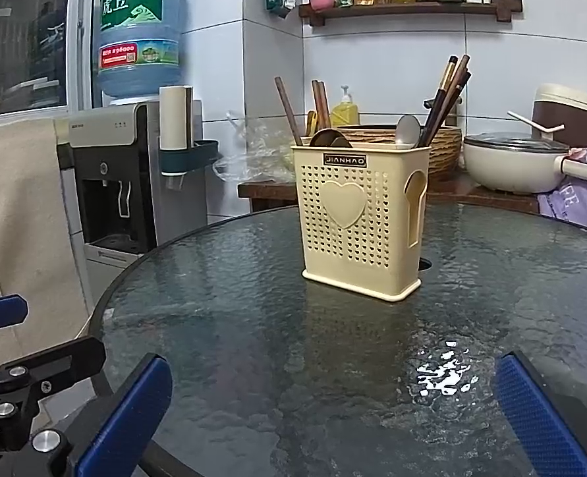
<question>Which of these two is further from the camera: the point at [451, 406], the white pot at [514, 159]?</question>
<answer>the white pot at [514, 159]</answer>
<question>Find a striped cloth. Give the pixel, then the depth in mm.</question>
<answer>I don't see a striped cloth.</answer>
